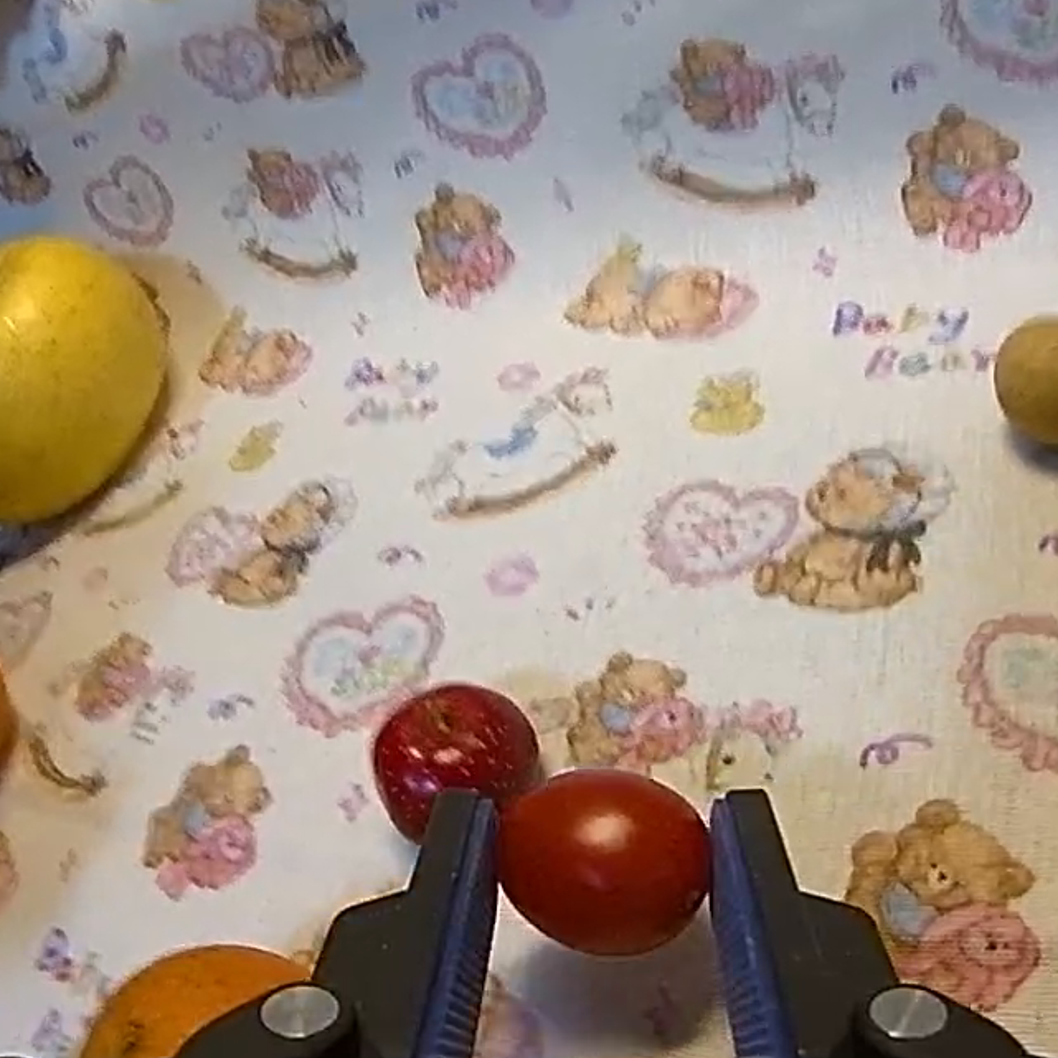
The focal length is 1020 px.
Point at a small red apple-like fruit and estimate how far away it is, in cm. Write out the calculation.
Pixel: (453, 743)
Opposite edges: (374, 786), (527, 720)
Span in the image = √((527 − 374)² + (786 − 720)²) = 167 px
Physical span ≈ 2.6 cm
Depth = focal length × physical span ÷ span in the image = 1020 × 2.6 ÷ 167 = 15.9 cm
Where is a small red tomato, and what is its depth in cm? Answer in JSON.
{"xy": [604, 860], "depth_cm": 11.3}
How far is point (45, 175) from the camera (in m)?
0.28
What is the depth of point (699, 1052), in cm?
12.5
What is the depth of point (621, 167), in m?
0.24
